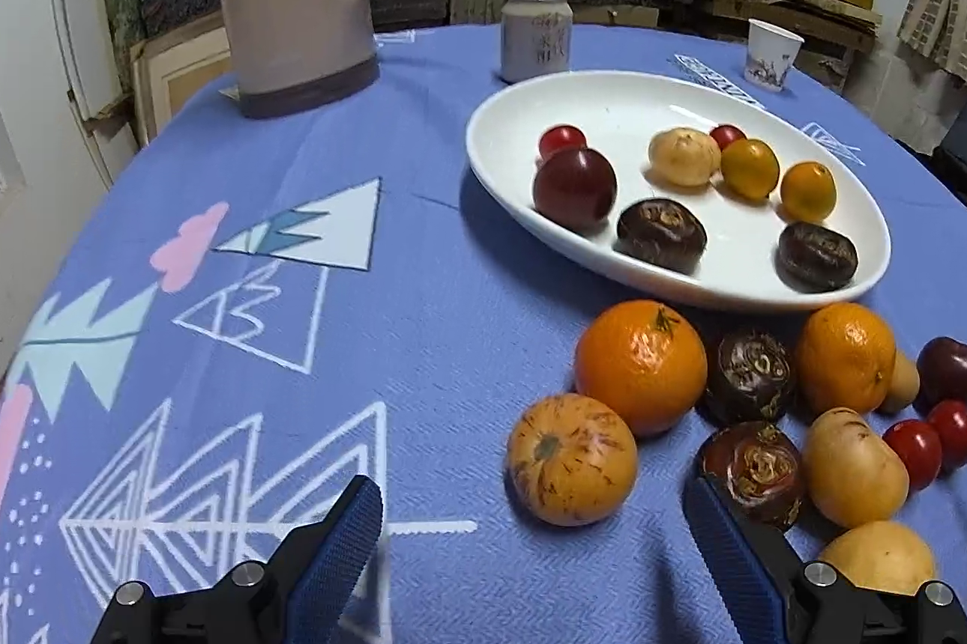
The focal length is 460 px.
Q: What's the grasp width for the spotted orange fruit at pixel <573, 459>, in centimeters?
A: 3.6 centimeters
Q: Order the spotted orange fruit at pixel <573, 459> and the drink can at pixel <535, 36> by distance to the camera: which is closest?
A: the spotted orange fruit
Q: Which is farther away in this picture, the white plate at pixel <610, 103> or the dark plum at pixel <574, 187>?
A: The white plate, by depth.
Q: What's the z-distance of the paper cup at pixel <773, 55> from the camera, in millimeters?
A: The depth is 412 millimeters.
